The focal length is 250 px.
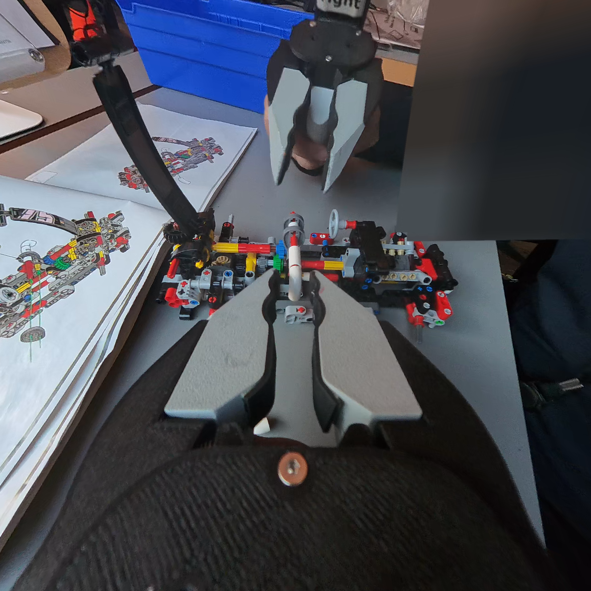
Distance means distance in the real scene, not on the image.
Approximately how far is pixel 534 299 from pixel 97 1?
2299mm

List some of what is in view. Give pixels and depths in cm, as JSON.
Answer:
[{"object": "white tube", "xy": [294, 265], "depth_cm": 15.4}]

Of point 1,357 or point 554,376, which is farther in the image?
point 554,376

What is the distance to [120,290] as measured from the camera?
7.03 inches

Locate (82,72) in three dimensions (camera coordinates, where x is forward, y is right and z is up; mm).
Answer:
(459, -394, 414)

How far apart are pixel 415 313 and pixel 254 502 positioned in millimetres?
191

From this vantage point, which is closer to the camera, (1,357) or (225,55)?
(1,357)

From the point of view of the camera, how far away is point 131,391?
0.069 metres

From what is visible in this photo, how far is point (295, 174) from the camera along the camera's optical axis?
0.330 meters

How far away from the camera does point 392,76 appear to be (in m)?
0.477

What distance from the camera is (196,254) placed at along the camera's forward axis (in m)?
0.171

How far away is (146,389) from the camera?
69mm

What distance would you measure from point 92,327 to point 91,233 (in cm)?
9.3

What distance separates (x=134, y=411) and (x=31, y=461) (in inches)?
4.83

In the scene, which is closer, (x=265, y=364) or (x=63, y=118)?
(x=265, y=364)

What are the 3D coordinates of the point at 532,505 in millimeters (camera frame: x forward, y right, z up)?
(147, 141, -124)

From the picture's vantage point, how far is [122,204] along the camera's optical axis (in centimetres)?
22.7

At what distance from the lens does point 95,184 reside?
10.58 inches
